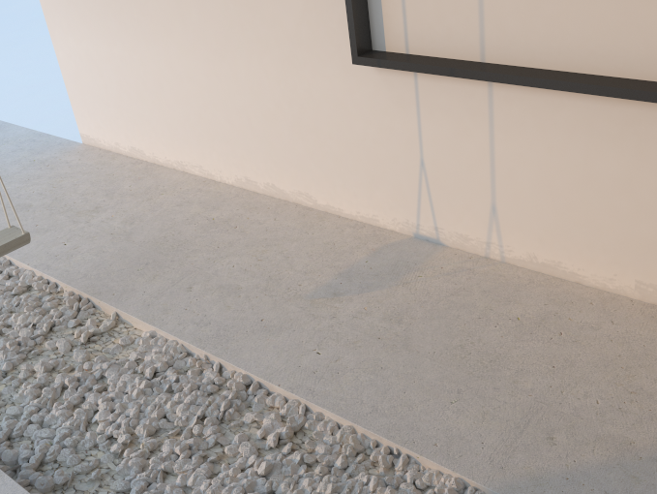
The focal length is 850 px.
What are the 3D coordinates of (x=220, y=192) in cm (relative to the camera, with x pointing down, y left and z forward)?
(-27, 55, 439)

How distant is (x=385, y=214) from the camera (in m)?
3.74

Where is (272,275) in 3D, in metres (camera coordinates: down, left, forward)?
(0.12, 0.23, 3.54)

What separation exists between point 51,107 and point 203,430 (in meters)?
6.69

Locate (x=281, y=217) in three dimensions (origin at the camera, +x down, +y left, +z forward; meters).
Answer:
(-0.14, 0.22, 4.03)

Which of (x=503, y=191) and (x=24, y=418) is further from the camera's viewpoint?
(x=503, y=191)

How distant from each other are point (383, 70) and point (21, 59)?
8.40 meters

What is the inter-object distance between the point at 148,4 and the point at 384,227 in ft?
5.37

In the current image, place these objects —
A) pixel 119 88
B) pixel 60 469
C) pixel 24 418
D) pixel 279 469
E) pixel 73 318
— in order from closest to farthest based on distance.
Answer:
pixel 279 469, pixel 60 469, pixel 24 418, pixel 73 318, pixel 119 88

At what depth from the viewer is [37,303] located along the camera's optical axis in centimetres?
367

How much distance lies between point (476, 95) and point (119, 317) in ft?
5.42

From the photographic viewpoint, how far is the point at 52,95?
905 cm

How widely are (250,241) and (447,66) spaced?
125 cm

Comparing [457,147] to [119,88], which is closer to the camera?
[457,147]

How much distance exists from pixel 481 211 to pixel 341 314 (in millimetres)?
688

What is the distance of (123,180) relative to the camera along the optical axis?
4.71 metres

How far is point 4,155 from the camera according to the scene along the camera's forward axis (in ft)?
17.6

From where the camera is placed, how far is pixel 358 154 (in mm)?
3702

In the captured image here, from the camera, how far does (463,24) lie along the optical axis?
9.99ft

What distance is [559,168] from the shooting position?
119 inches

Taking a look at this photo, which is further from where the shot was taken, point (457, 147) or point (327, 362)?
point (457, 147)

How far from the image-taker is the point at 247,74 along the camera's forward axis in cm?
399

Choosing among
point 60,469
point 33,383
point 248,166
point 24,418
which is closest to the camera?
point 60,469
